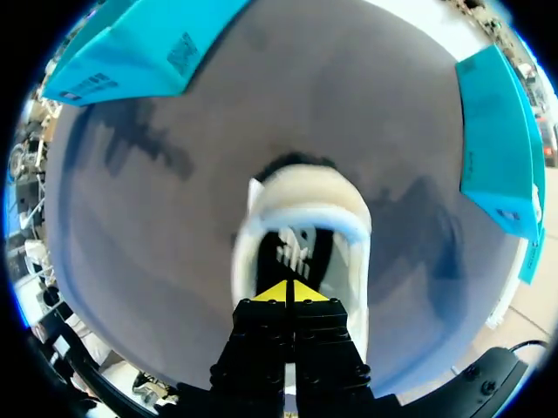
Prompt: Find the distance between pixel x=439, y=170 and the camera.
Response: 18.8 centimetres

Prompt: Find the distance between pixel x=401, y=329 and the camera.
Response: 22.8 centimetres

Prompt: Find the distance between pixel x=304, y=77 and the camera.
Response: 16.3 centimetres

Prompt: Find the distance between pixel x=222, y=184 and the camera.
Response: 17.6 centimetres

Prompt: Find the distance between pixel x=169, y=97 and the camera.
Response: 15.4 centimetres

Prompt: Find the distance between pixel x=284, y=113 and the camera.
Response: 16.9 centimetres

